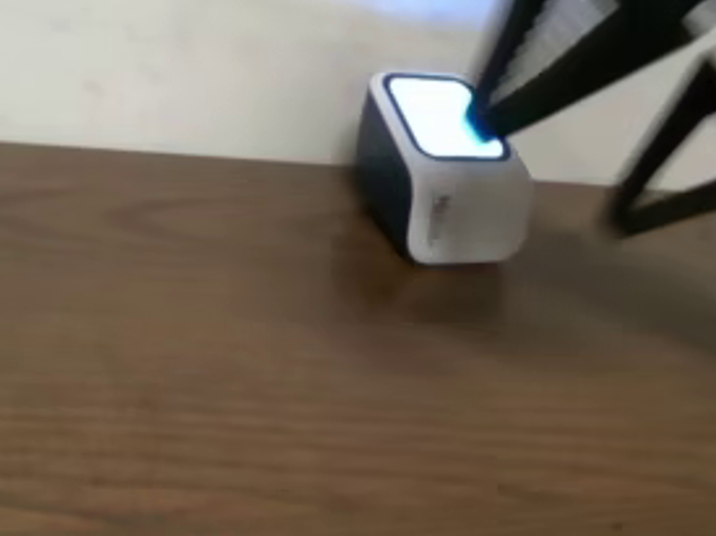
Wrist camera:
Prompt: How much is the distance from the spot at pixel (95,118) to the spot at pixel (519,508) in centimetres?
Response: 40

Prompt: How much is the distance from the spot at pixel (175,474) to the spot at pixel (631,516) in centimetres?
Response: 20

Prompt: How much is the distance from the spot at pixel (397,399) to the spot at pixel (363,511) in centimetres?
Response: 8

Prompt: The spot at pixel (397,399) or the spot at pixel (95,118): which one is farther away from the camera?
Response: spot at pixel (95,118)

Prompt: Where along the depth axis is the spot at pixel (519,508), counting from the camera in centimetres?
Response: 36

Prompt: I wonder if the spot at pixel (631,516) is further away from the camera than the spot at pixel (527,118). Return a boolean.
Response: true

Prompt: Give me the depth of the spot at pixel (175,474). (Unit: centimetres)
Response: 34

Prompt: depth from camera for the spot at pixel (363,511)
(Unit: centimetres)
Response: 34

